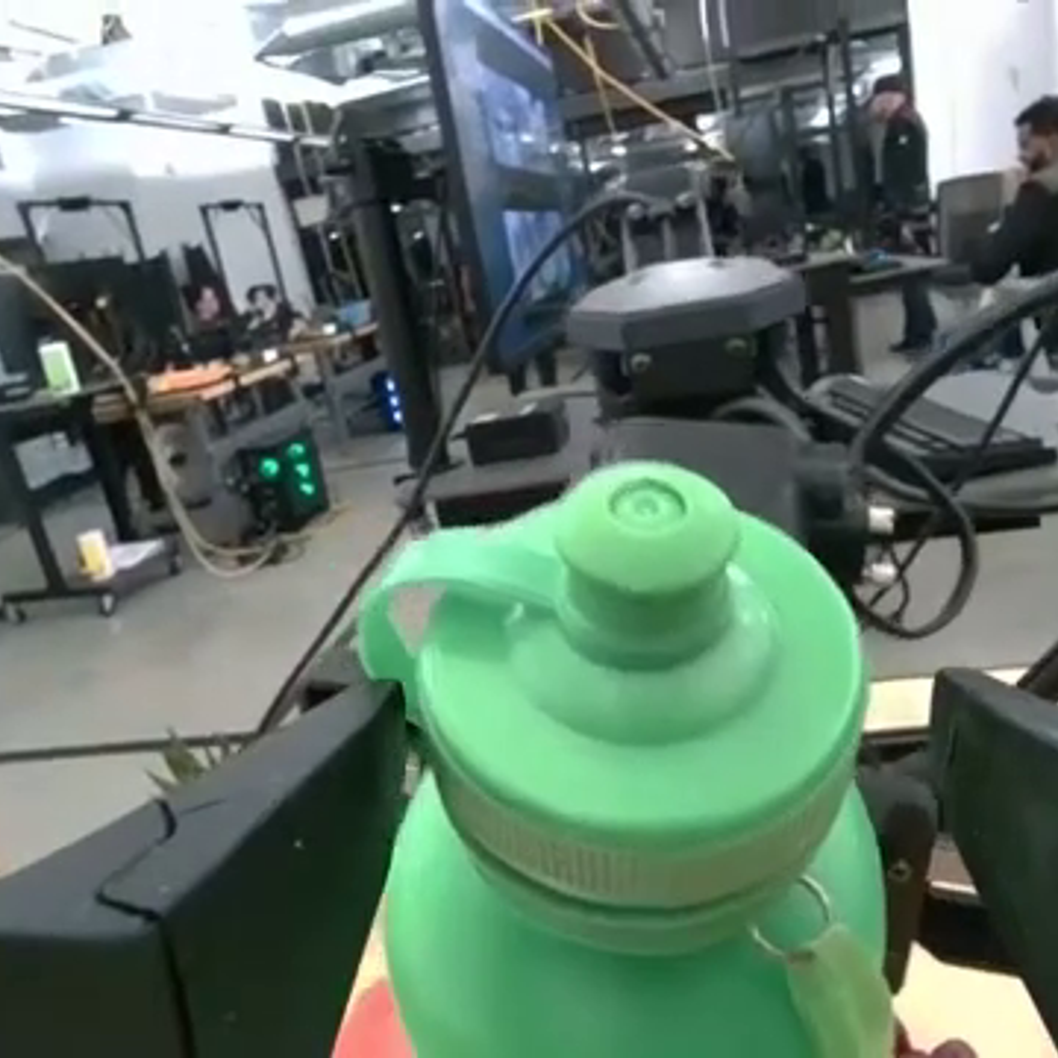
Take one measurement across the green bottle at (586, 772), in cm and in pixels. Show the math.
Actual size ≈ 4.4 cm
Edge pixels: (422, 785), (853, 752)
Apparent size = sqrt((853 - 422)^2 + (785 - 752)^2) = 432 px
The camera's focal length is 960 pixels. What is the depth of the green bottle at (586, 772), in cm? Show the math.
Distance from the camera = focal length * actual size / apparent size = 960 * 4.4 / 432 = 9.8 cm
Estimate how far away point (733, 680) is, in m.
0.095
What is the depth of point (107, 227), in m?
4.929
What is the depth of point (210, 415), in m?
4.766
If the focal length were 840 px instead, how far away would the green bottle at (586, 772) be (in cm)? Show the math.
Distance from the camera = focal length * actual size / apparent size = 840 * 4.4 / 432 = 8.6 cm
